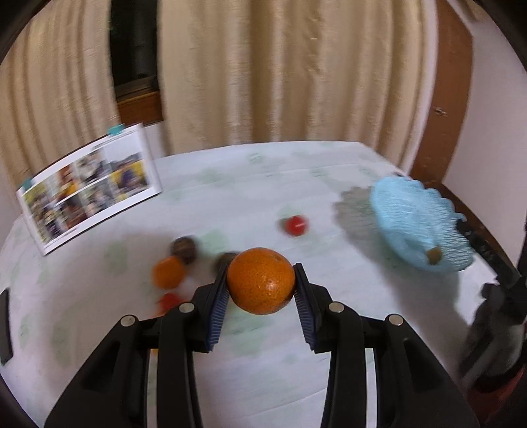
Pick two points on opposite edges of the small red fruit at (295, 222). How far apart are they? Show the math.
Real span ≈ 2.9 cm
Edge pixels: (295, 215), (295, 236)
Span in the image = 236 − 215 = 21 px
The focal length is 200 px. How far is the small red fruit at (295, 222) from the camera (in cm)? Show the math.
Distance from the camera = focal length × real span / span in the image = 200 × 2.9 / 21 = 27.6 cm
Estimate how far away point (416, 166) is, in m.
1.293
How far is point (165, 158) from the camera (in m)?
0.411
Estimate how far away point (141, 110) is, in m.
0.528
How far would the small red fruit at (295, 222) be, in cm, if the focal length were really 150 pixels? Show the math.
Distance from the camera = focal length × real span / span in the image = 150 × 2.9 / 21 = 20.7 cm
